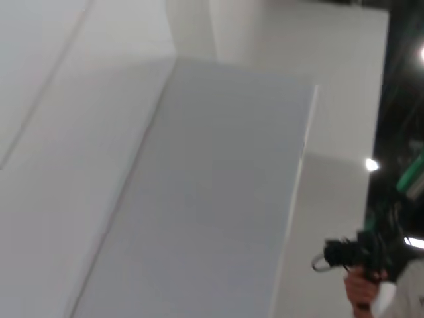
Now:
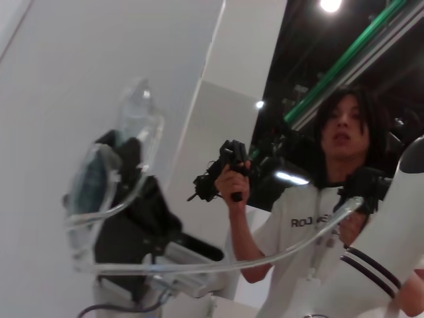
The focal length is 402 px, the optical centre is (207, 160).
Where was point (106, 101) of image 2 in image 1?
[219, 188]
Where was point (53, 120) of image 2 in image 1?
[177, 209]
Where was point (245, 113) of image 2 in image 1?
[354, 179]
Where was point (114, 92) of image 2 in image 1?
[225, 179]
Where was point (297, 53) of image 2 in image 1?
[406, 108]
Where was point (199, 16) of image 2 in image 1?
[295, 103]
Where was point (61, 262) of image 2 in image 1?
out of view
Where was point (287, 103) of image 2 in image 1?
[403, 161]
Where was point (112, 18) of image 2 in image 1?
[219, 117]
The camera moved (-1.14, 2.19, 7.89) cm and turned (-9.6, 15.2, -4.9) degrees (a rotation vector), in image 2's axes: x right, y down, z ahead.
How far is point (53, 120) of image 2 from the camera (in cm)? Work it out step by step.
Same point in image 1: (177, 209)
Lens distortion: small
Corrected for the turn = (177, 209) rotated by (9.6, -15.2, 4.9) degrees = (64, 134)
Parallax in y = 134 − 120 = 14 px
Pixels from centre = 134 − 160 = -26 px
Depth = (focal length × move down − pixels from centre × move ahead) / parallax = (402 × 2.19 − (-26) × 7.89) / 14 = (880.38 − (-205.14)) / 14 = 1085.52 / 14 = 77.5 cm
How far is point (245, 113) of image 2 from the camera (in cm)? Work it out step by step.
Same point in image 1: (354, 179)
Lens distortion: small
Corrected for the turn = (354, 179) rotated by (9.6, -15.2, 4.9) degrees = (242, 119)
Parallax in y = 119 − 113 = 6 px, too small to triangulate
Depth ≈ 204.0 cm
